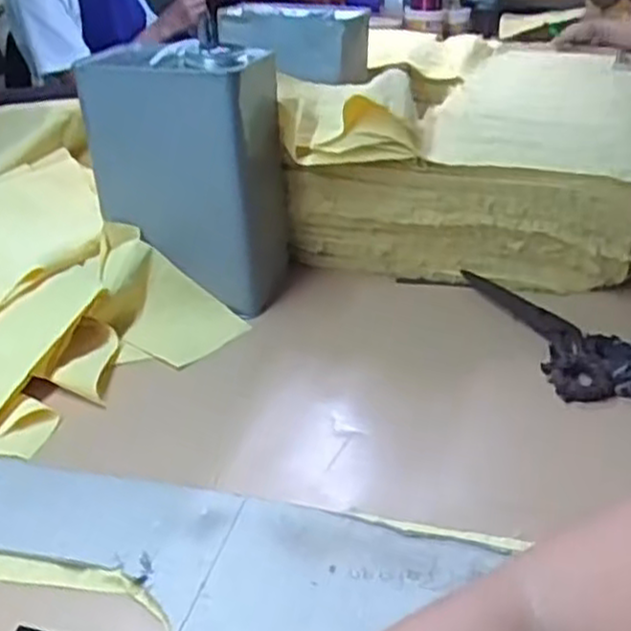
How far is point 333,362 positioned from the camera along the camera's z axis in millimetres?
652

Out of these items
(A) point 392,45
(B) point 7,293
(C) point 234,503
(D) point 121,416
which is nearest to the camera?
(C) point 234,503

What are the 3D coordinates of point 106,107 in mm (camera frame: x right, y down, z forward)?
(-176, -175, 651)

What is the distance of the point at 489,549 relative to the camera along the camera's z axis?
0.463m

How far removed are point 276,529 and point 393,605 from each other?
89 mm

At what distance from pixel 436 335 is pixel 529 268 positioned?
0.131 m

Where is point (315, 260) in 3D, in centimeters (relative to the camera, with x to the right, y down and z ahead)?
(0.0, -5.6, 79.1)

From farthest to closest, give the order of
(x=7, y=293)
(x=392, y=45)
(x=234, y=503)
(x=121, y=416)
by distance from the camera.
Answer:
1. (x=392, y=45)
2. (x=7, y=293)
3. (x=121, y=416)
4. (x=234, y=503)

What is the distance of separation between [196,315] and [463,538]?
0.342m

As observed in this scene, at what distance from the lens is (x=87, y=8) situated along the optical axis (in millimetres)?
1556

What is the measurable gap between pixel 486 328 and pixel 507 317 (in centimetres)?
2.8

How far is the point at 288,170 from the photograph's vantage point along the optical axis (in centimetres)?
72.7

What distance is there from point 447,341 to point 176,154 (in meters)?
0.283

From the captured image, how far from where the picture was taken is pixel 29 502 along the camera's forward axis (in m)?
0.506

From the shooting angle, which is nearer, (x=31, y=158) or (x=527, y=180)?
(x=527, y=180)

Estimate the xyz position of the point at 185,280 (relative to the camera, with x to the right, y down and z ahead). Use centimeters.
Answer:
(-12.0, -3.3, 70.9)

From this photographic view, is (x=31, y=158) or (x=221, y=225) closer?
(x=221, y=225)

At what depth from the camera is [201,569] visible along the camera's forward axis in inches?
17.90

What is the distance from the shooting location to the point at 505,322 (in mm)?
678

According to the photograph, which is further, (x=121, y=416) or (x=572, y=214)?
(x=572, y=214)

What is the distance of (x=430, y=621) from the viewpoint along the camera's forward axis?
0.933 ft

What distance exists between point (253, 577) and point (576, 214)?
42.2 centimetres

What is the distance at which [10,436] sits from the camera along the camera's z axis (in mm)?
567
